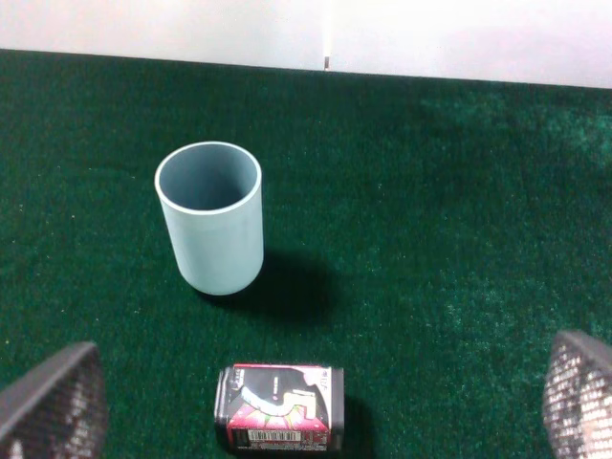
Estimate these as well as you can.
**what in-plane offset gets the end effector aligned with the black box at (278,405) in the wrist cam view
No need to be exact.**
1 in left / 6 in down

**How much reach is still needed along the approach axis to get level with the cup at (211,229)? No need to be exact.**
10 in

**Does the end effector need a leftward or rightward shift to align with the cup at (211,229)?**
left

